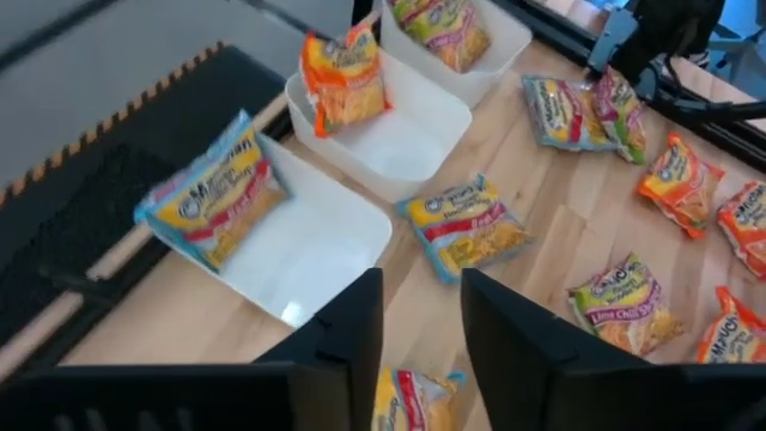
### Work out whether, in its camera frame, the gripper shifts up or down to point straight at the orange-red noodle packet at (x=341, y=72). Tell me briefly.
Needs to go up.

### Lateral offset, tool tip to the orange-red noodle packet at (x=341, y=72)? Tell me briefly.
6.3 centimetres to the left, approximately.

### What forward distance along the gripper's pointing direction separates the fingertips from the orange-red noodle packet at (x=341, y=72)? Tell me briefly.
About 38.5 centimetres.

